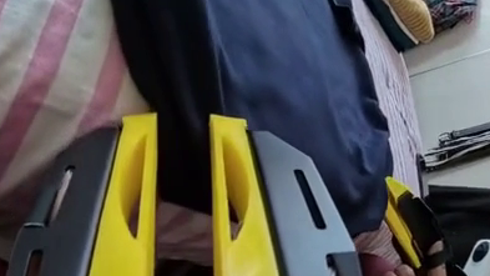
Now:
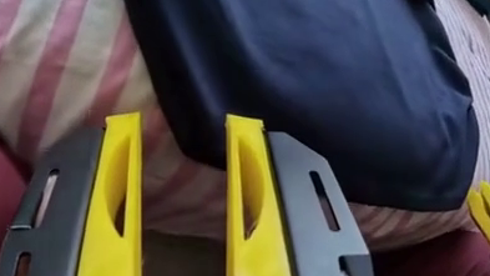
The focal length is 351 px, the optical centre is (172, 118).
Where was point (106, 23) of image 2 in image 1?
[91, 55]
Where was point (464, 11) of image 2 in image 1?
[384, 48]
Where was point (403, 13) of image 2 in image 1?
[339, 52]
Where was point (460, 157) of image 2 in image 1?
[377, 185]
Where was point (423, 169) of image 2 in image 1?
[351, 201]
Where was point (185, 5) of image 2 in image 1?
[177, 50]
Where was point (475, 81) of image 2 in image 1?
[390, 118]
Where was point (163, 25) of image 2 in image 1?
[154, 70]
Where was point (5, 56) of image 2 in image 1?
out of view
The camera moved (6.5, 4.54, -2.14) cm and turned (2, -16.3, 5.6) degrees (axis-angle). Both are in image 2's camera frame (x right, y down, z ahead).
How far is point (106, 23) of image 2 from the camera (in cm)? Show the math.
In image 1: (91, 55)
Lens distortion: small
With the camera's turn undone = (91, 55) rotated by (-2, 16.3, -5.6) degrees = (187, 72)
Parallax in x = 187 - 106 = 81 px
Pixels from centre = 187 - 172 = 15 px
Depth = (focal length × move right - pixels from centre × move ahead) / parallax = (351 × 6.5 - 15 × (-2.14)) / 81 = (2281.5 - (-32.1)) / 81 = 2313.6 / 81 = 28.6 cm
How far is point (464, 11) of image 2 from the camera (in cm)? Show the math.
In image 1: (384, 48)
Lens distortion: too large to triangulate
Depth ≈ 100.3 cm
